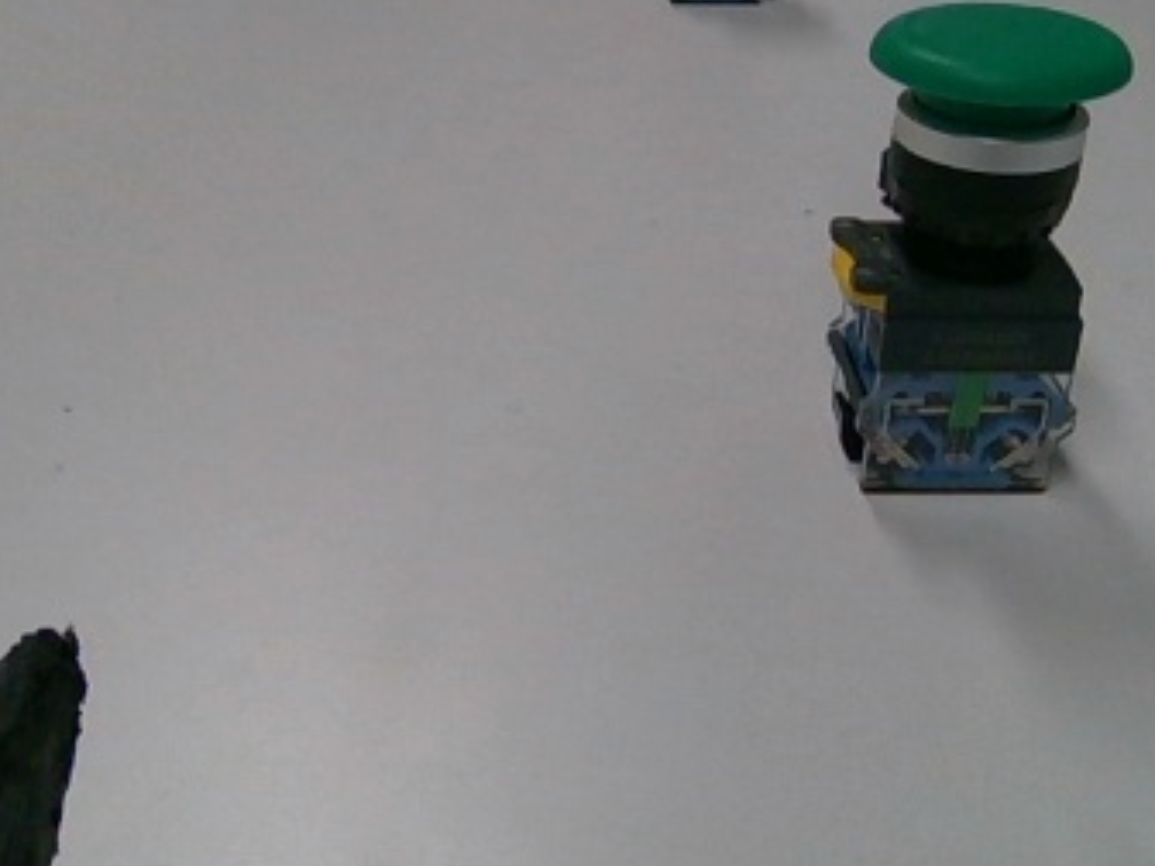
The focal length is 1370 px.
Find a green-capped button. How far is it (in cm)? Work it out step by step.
Location: (984, 60)
Edges: (874, 65), (1132, 65)
Size in the image = 1132 - 874 = 258 px
Real size ≈ 3.8 cm
Depth = focal length · real size / size in the image = 1370 · 3.8 / 258 = 20.2 cm
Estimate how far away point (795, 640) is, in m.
0.212
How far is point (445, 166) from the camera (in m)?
0.370
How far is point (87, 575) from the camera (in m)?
0.226
